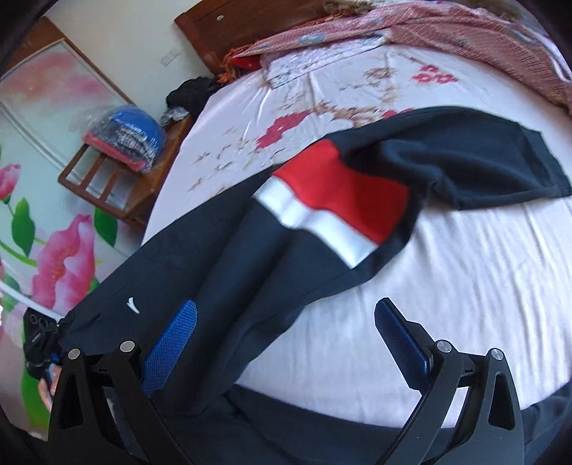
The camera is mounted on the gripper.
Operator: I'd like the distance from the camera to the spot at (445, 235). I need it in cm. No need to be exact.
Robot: I'd estimate 18 cm.
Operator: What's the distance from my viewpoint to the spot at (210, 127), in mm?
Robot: Estimated at 649 mm.
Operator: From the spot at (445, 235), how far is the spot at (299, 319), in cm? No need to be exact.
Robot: That's roughly 17 cm.
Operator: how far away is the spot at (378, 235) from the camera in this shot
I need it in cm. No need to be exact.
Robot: Its depth is about 19 cm.
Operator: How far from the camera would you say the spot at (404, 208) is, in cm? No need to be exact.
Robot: 18 cm.
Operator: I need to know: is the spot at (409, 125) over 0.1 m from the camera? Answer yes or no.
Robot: yes
